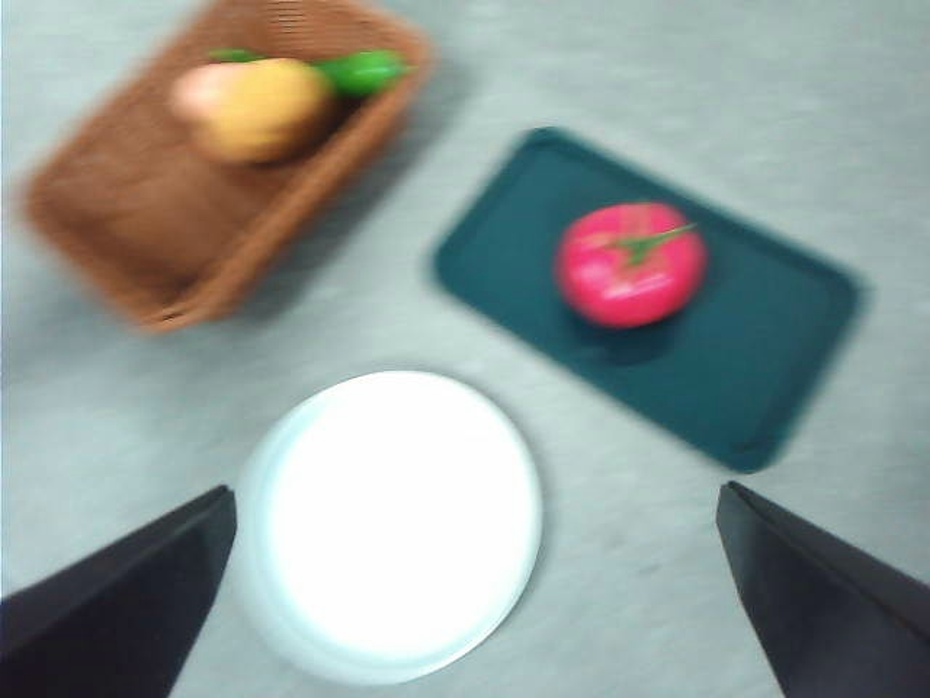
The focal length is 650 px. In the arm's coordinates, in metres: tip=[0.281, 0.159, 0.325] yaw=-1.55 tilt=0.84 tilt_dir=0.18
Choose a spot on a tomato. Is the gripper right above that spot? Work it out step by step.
Tomato: pixel (632, 262)
Spot straight below the gripper: (559, 618)
Gap right in the picture ≈ 0.057 m
Gap up in the picture ≈ 0.192 m
Picture right, in the arm's axes = (cos(yaw), sin(yaw)) = (cos(-1.55), sin(-1.55)) = (0.021, -1.000)
Picture up, in the arm's axes = (-sin(yaw), cos(yaw)) = (1.000, 0.021)
Move = gap right × picture right + gap up × picture up = 0.057 × (0.021, -1.000) + 0.192 × (1.000, 0.021) = (0.193, -0.053) m
New position = tip + move = (0.281, 0.159) + (0.193, -0.053) = (0.474, 0.106) m
Length of the move = √(0.193² + (-0.053)²) = 0.200 m
Lined up (within 0.02 m)? 0.200 ≥ 0.02, so no
